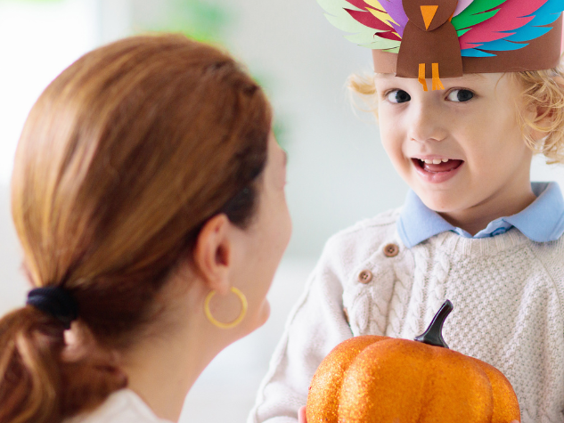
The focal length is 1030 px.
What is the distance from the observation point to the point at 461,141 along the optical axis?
1.15 meters

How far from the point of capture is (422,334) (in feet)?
3.41

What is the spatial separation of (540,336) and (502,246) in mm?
115

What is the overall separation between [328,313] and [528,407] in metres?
0.26

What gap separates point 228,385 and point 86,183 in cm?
254

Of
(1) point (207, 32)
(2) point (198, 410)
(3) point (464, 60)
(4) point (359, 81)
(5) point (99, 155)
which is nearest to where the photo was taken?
(5) point (99, 155)

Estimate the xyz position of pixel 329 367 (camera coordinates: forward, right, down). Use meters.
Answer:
(1.03, 0.05, 0.15)

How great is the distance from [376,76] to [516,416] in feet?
1.43

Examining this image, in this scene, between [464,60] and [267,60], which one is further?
[267,60]

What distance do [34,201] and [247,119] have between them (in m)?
0.21

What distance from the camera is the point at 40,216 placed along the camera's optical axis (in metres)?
0.93

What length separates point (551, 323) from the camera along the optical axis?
1124mm

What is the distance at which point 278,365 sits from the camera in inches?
51.0

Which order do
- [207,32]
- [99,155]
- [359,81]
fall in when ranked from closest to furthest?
[99,155], [359,81], [207,32]

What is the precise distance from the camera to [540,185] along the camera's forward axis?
127 cm

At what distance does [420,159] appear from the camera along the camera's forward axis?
121cm

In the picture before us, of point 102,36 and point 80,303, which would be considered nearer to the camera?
point 80,303

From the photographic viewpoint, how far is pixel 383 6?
114 centimetres

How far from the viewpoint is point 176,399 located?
1023 mm

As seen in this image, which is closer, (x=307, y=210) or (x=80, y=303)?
(x=80, y=303)

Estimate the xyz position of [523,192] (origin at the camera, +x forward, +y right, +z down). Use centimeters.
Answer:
(124, 29, -2)

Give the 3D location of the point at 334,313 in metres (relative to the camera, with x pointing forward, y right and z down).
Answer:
(1.24, 0.06, 0.12)

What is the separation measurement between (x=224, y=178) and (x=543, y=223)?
42cm
